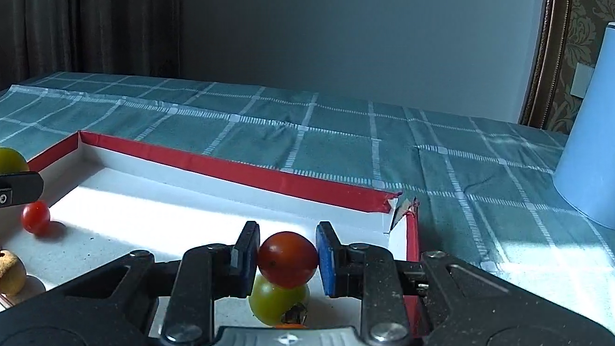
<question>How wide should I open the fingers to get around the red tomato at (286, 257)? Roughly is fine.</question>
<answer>2 cm</answer>
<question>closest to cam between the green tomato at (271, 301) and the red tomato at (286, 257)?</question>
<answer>the red tomato</answer>
